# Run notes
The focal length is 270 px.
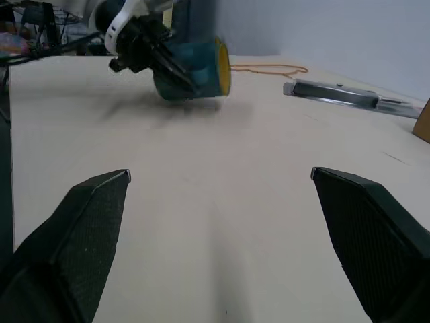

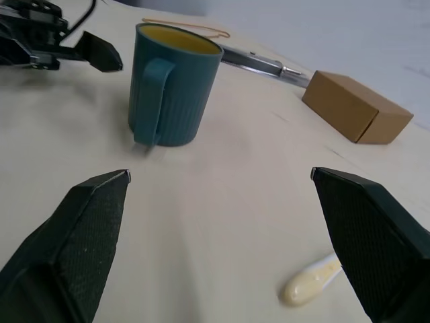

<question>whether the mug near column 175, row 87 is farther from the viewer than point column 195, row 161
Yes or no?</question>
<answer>No</answer>
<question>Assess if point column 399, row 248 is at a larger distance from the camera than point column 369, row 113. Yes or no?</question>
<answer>No</answer>
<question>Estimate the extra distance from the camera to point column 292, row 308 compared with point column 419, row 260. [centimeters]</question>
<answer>~10.1 cm</answer>
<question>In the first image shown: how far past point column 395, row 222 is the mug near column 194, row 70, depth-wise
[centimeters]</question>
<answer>~25.8 cm</answer>
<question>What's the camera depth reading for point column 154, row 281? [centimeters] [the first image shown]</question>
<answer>~14.3 cm</answer>
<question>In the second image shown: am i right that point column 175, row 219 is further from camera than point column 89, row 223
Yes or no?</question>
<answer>Yes</answer>
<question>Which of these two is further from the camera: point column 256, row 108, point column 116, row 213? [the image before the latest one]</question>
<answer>Point column 256, row 108</answer>
